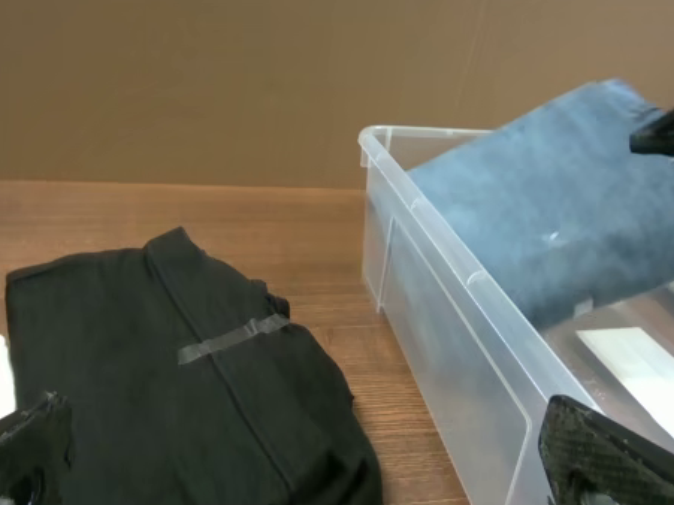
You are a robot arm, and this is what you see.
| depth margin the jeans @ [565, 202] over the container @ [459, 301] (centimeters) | 8 |
